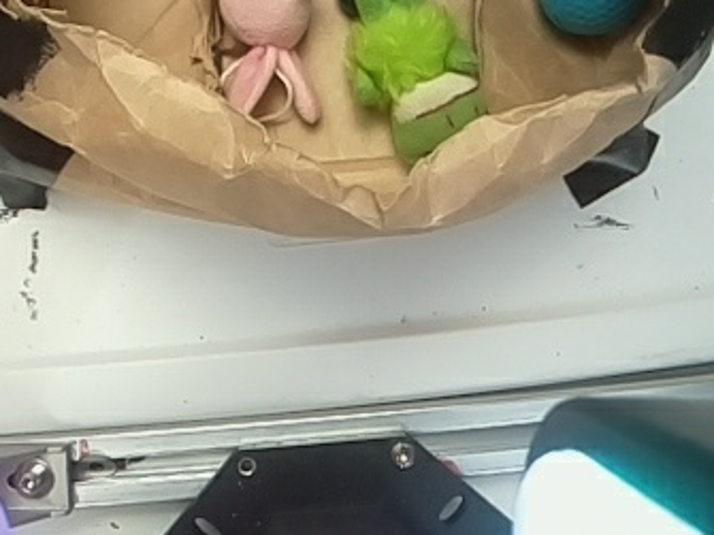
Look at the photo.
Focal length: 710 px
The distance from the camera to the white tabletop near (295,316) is 11 inches.
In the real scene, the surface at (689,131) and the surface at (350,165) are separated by 6 inches, point to point.
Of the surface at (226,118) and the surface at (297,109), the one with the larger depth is the surface at (297,109).
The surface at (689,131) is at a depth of 12 inches.
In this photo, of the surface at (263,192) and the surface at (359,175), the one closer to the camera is the surface at (263,192).
